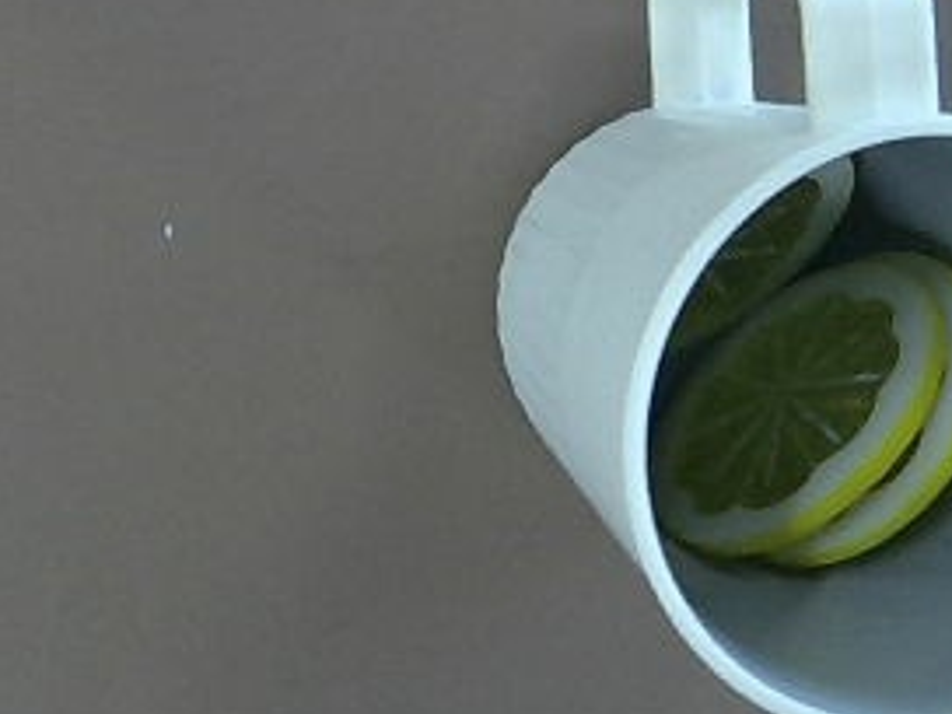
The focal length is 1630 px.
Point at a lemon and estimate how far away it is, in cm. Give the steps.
Location: (817, 397)
Edges: (731, 337), (867, 487)
Span in the image = sqrt((867 - 731)**2 + (487 - 337)**2) = 202 px
Actual span ~ 3.4 cm
Distance from the camera = focal length * actual span / span in the image = 1630 * 3.4 / 202 = 27.4 cm
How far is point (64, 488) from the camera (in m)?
0.302
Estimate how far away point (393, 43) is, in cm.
30.3
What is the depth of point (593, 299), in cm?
24.5
